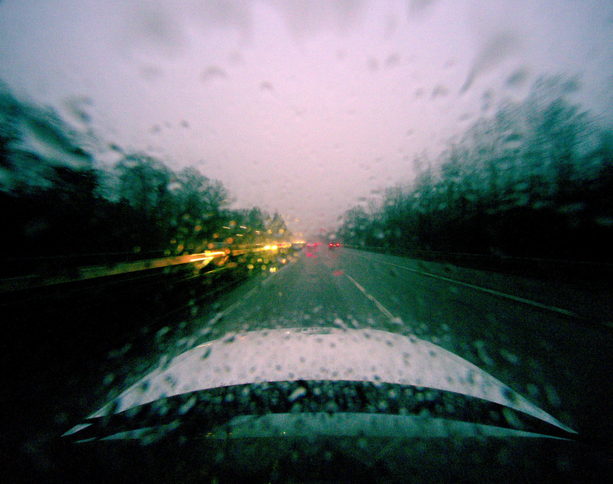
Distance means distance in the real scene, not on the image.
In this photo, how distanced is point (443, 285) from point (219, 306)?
23.6 ft

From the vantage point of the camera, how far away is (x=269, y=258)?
1796 centimetres

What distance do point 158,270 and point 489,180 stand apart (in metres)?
57.4

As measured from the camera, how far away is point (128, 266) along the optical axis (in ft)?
16.5

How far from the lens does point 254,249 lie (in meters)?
16.0

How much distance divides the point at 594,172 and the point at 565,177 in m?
21.8

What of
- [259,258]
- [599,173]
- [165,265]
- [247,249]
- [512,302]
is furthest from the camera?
[599,173]

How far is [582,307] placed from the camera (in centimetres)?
520

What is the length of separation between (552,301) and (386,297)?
408cm

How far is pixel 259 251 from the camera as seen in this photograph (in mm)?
17285

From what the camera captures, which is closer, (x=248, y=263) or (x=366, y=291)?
(x=366, y=291)

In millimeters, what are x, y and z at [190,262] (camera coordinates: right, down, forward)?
(-4108, 738, 7839)

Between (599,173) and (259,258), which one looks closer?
(259,258)

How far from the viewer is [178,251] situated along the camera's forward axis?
262 inches

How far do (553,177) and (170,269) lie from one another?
186 ft

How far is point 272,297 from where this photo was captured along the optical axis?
6.30m

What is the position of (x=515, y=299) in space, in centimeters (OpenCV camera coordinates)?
(544, 153, 608)

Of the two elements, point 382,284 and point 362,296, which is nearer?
point 362,296

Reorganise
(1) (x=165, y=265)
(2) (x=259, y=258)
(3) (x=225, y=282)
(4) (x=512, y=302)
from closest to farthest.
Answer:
(4) (x=512, y=302) → (1) (x=165, y=265) → (3) (x=225, y=282) → (2) (x=259, y=258)

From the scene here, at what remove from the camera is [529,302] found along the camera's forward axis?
5.60 meters

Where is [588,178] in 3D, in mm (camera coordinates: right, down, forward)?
(30183, -6711, 24937)

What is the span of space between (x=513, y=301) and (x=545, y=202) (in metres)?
32.8

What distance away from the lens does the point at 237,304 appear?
5726 mm
